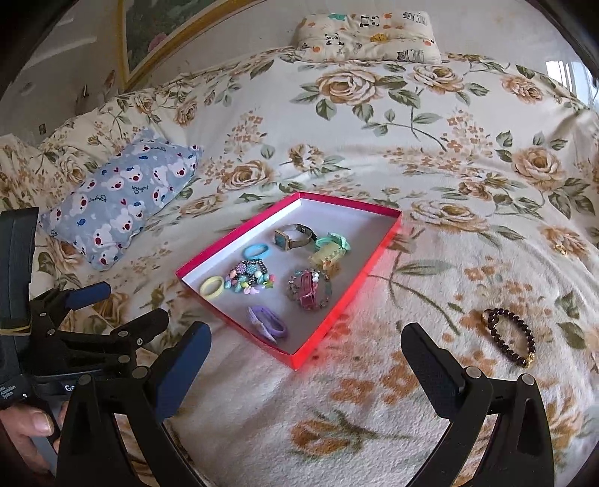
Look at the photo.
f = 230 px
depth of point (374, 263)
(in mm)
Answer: about 286 mm
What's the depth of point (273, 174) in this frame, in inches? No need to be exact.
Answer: about 24 in
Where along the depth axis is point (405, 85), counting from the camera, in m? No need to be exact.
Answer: about 0.45 m
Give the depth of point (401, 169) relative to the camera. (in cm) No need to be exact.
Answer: about 52 cm
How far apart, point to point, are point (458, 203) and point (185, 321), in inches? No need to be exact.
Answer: about 20 in
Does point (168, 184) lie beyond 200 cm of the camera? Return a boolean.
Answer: false
